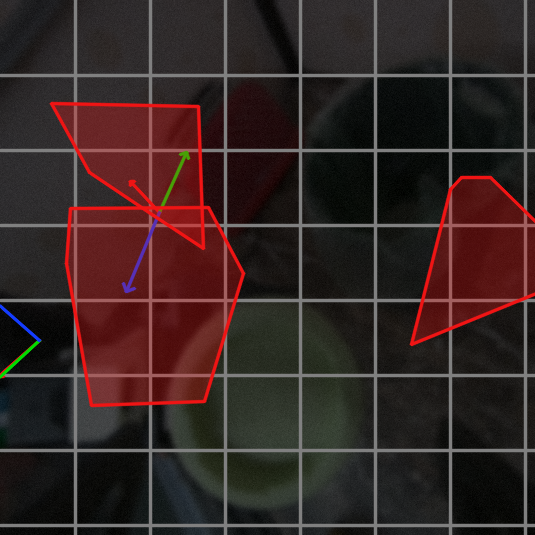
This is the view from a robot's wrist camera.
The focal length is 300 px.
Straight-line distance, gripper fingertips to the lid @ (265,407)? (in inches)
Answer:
1.2 in
